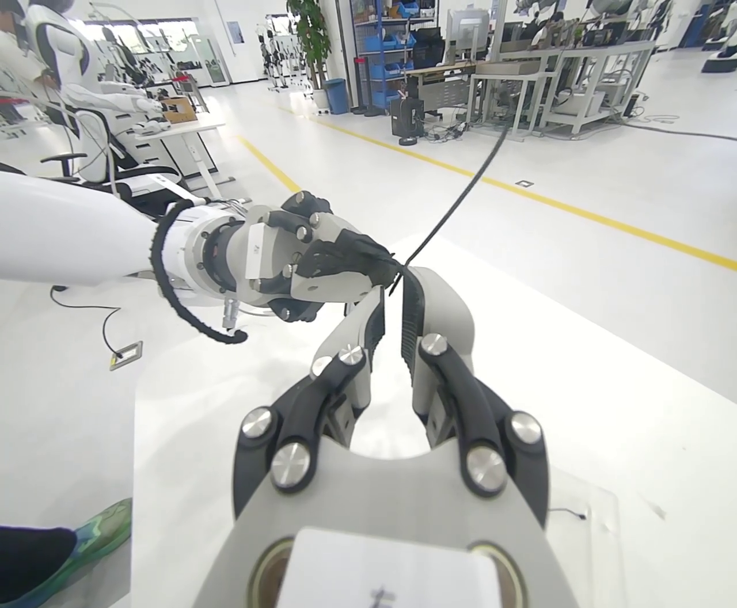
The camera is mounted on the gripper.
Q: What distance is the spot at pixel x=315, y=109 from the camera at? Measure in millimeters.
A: It's about 4940 mm away.
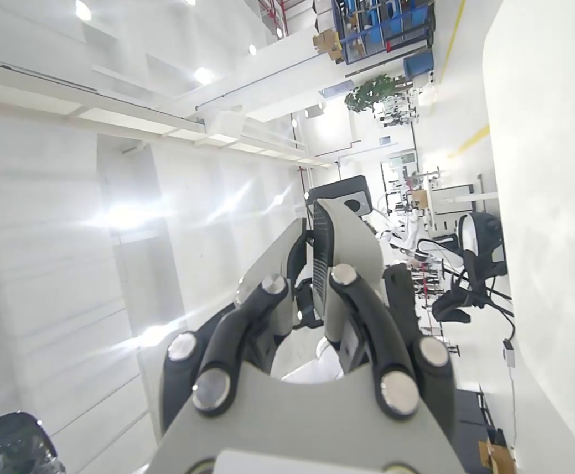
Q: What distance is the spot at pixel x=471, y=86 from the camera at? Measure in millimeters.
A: It's about 2547 mm away.
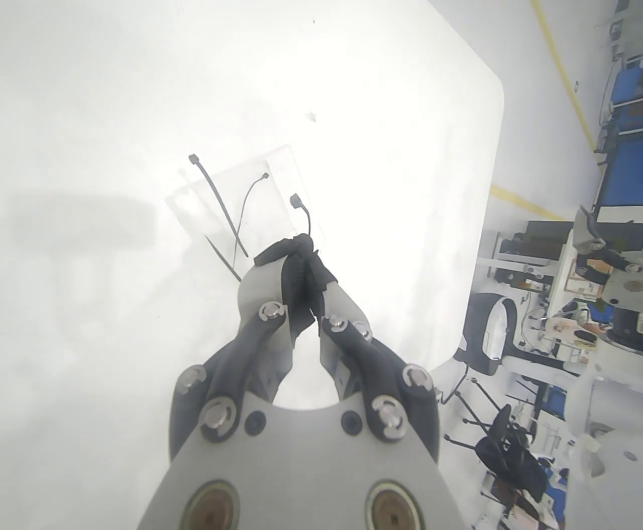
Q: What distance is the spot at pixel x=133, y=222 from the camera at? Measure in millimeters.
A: It's about 162 mm away.
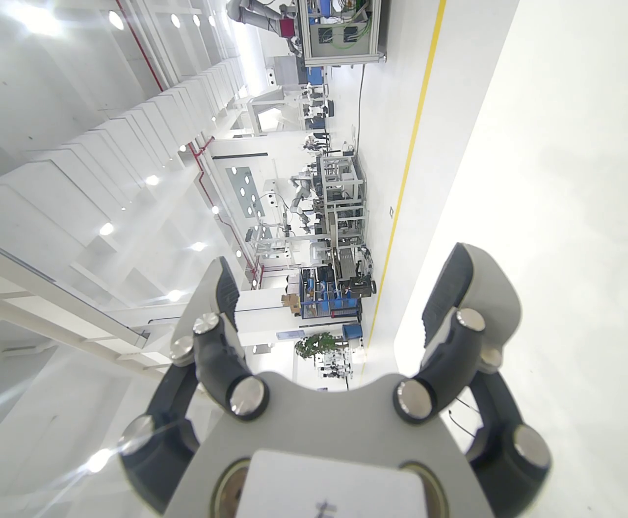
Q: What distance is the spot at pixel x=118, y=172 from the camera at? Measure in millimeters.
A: It's about 3297 mm away.
